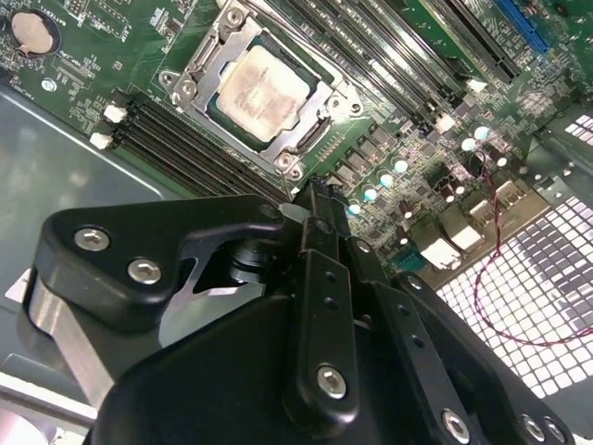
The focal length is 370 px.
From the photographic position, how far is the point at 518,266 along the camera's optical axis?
20.7cm

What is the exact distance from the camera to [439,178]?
236mm

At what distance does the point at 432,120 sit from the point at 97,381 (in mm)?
199

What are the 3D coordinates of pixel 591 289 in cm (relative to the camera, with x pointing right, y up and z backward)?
(13.9, -3.2, -17.0)

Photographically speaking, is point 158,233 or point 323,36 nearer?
point 158,233

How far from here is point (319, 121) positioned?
0.704ft

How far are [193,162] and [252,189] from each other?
0.136ft

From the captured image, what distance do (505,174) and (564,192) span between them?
33 millimetres

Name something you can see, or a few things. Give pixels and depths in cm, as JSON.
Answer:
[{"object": "lowered cpu cover", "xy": [309, 139], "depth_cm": 22.1}]

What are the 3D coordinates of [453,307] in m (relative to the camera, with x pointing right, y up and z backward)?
(0.099, -0.054, -0.228)

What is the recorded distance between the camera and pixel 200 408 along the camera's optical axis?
0.056m

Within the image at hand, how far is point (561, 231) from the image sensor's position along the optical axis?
0.197 metres

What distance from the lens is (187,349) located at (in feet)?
0.209

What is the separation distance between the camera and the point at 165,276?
0.071 m

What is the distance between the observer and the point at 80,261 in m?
0.065

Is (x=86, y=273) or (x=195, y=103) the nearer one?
(x=86, y=273)

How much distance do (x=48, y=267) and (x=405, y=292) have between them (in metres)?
0.091

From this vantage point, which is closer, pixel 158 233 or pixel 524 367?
pixel 158 233
